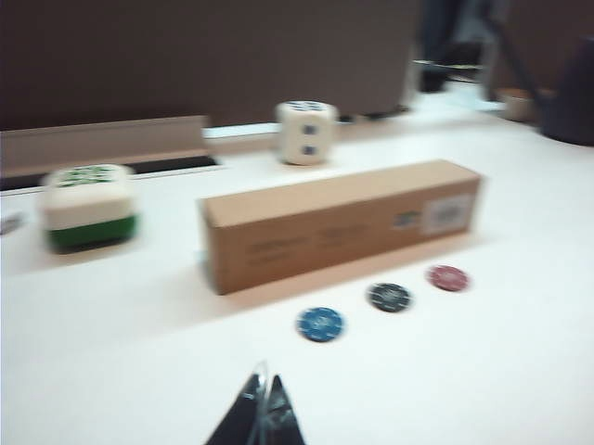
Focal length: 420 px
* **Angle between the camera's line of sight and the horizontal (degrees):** 29
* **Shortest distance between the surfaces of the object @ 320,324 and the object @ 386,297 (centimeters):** 3.5
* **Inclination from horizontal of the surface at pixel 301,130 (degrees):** 89
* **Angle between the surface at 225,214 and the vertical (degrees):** 90
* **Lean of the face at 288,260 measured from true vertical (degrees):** 2
